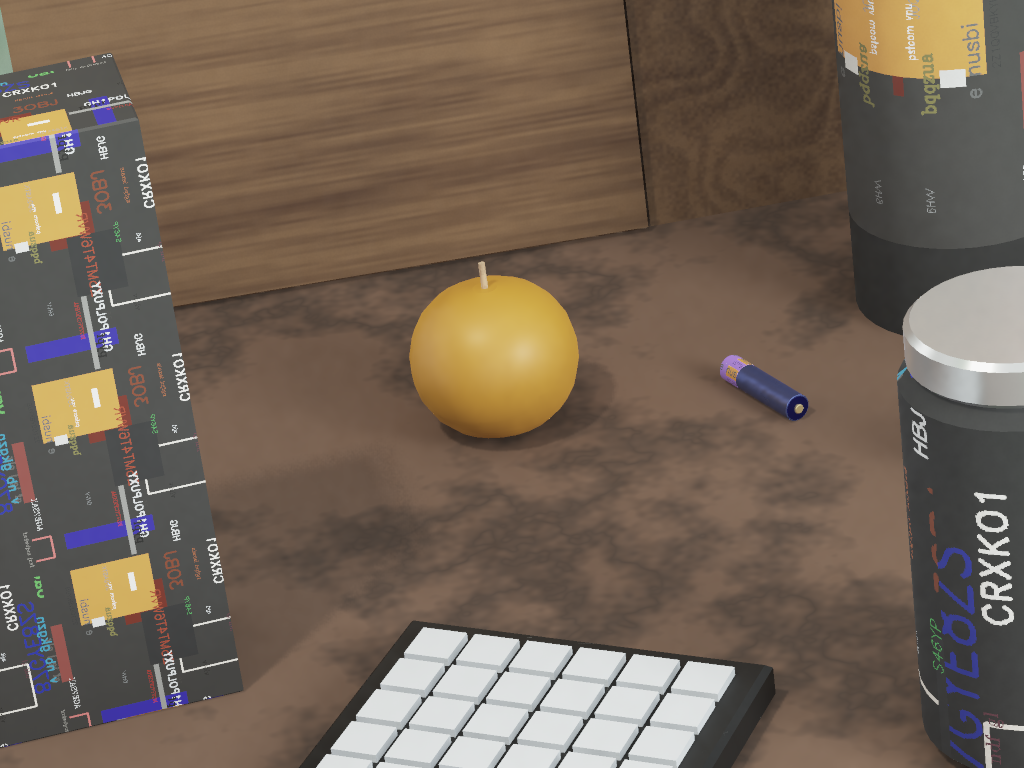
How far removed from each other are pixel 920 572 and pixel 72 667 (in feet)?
0.95

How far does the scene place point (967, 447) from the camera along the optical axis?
1029 millimetres

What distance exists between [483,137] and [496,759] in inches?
15.43

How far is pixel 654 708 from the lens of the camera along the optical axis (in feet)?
3.68

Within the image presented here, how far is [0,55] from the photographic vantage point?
78.14 inches

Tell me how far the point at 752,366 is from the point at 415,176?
0.614ft

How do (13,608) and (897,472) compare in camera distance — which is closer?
(13,608)

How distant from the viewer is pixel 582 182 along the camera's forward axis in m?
1.45

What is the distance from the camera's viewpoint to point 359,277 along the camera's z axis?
1456mm

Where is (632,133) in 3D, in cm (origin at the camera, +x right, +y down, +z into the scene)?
(4.9, -10.3, 143.9)

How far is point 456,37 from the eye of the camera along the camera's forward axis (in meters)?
1.41

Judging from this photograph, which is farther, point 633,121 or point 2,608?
point 633,121

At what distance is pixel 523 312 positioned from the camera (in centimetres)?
129.2

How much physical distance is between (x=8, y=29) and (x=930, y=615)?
49.5 centimetres

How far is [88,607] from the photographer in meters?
1.16

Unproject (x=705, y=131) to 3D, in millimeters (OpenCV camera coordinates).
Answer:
(80, -104, 1451)

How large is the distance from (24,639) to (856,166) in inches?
15.07

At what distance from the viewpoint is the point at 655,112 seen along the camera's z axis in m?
1.44

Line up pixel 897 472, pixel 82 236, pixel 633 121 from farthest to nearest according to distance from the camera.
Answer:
1. pixel 633 121
2. pixel 897 472
3. pixel 82 236

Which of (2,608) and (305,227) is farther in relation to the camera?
(305,227)

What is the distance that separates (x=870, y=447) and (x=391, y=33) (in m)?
0.27

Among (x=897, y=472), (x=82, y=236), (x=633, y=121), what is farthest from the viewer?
(x=633, y=121)

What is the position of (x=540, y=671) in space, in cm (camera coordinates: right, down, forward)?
(0.9, 9.4, 114.5)
